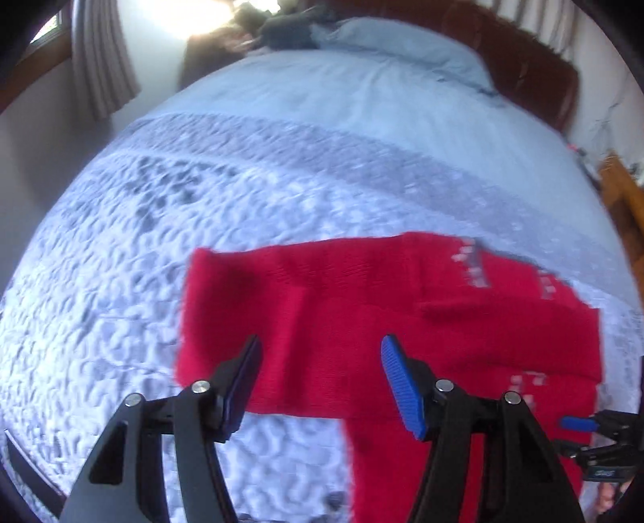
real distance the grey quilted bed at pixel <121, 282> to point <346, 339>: 236 mm
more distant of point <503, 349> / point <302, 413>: point <503, 349>
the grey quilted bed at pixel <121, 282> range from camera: 197 mm
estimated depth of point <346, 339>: 200 mm
